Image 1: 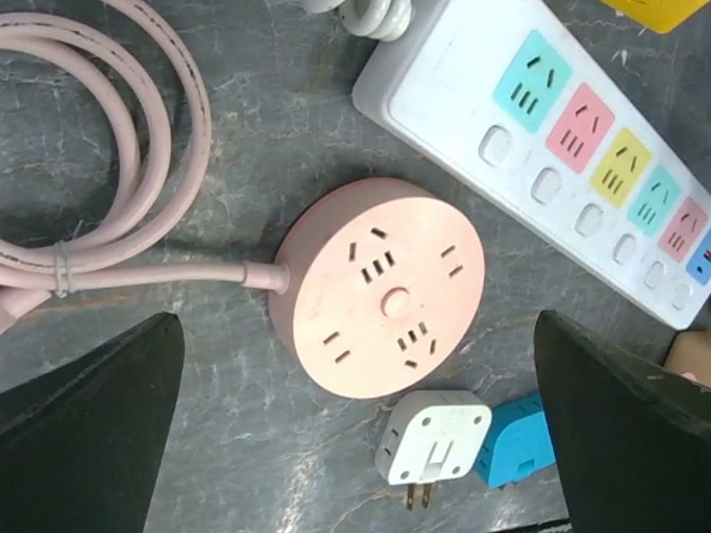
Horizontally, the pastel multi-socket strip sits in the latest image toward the right.
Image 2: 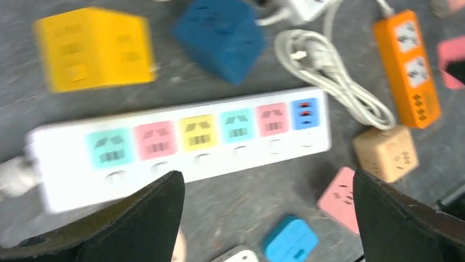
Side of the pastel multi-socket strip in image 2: left.
